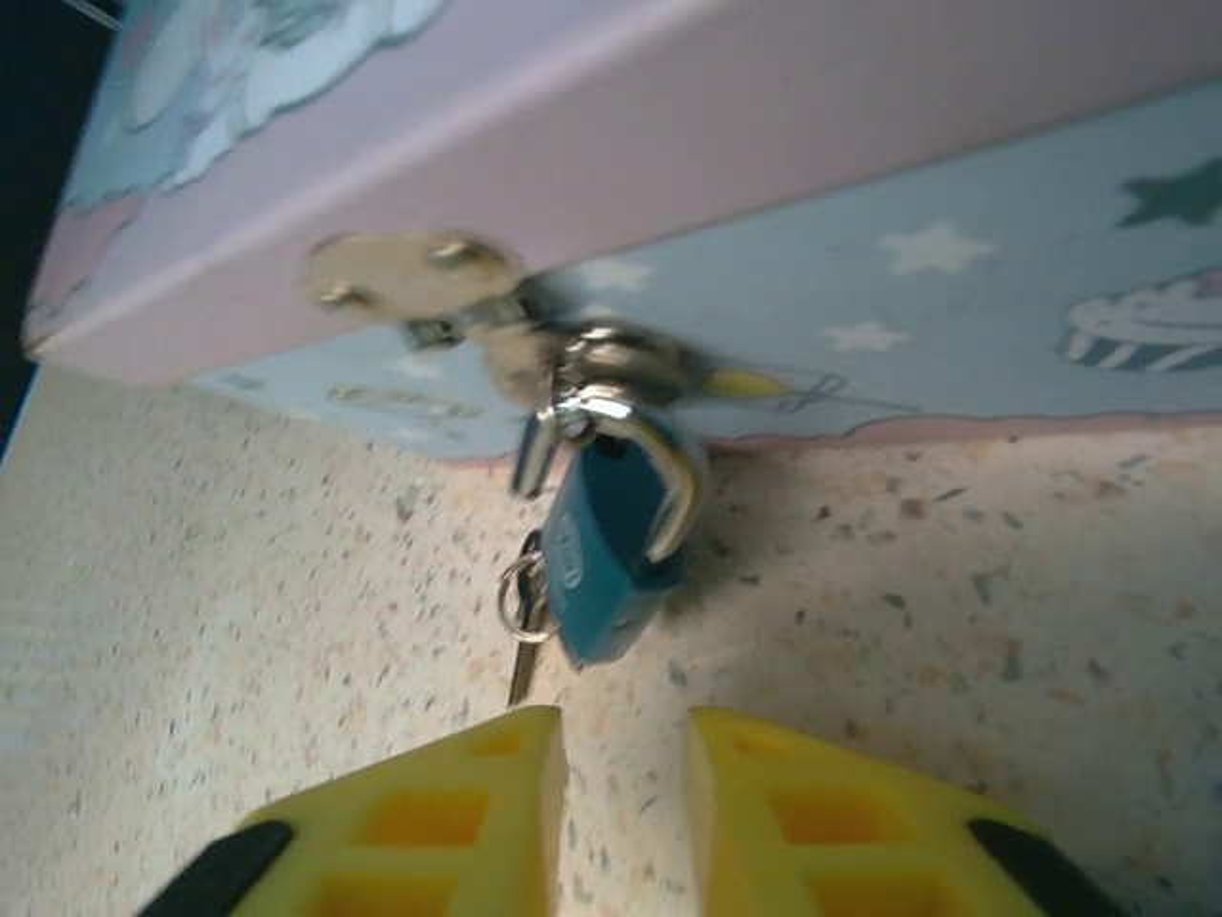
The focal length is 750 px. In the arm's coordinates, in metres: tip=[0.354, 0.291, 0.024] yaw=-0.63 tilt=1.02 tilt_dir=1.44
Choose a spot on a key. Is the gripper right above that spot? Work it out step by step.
Key: pixel (520, 660)
Spot straight below the gripper: (694, 746)
Offset right in the picture: about -0.035 m
Offset up in the picture: about 0.015 m
Picture right, in the arm's axes = (cos(yaw), sin(yaw)) = (cos(-0.63), sin(-0.63)) = (0.808, -0.589)
Picture up, in the arm's axes = (-sin(yaw), cos(yaw)) = (0.589, 0.808)
Move = offset right * picture right + offset up * picture up = -0.035 * (0.808, -0.589) + 0.015 * (0.589, 0.808) = (-0.019, 0.033) m
Target = tip + move = (0.354, 0.291) + (-0.019, 0.033) = (0.335, 0.324) m
Length of the move = sqrt((-0.019)^2 + 0.033^2) = 0.038 m
Lined up (within 0.02 m)? 0.038 >= 0.02, so no
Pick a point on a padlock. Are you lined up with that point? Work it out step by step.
Padlock: pixel (608, 545)
Spot straight below the gripper: (694, 746)
Offset right in the picture: about 0.005 m (measured parallel to the ground, though from here the point appears left of the landing spot)
Offset up in the picture: about 0.022 m
Picture right, in the arm's axes = (cos(yaw), sin(yaw)) = (cos(-0.63), sin(-0.63)) = (0.808, -0.589)
Picture up, in the arm's axes = (-sin(yaw), cos(yaw)) = (0.589, 0.808)
Move = offset right * picture right + offset up * picture up = 0.005 * (0.808, -0.589) + 0.022 * (0.589, 0.808) = (0.017, 0.015) m
Target = tip + move = (0.354, 0.291) + (0.017, 0.015) = (0.371, 0.306) m
Length of the move = sqrt(0.017^2 + 0.015^2) = 0.023 m
Lined up (within 0.02 m)? 0.023 >= 0.02, so no
